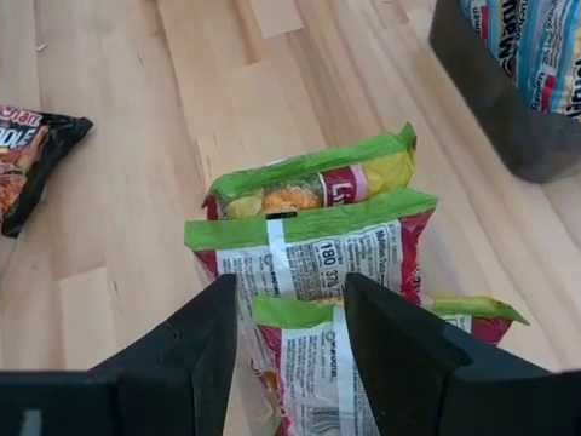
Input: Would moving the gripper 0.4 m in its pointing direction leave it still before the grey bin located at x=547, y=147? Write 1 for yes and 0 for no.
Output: 0
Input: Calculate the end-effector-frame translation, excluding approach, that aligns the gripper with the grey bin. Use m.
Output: 0.187 m to the right / 0.010 m up
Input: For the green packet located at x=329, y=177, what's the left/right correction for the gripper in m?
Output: 0.023 m to the right
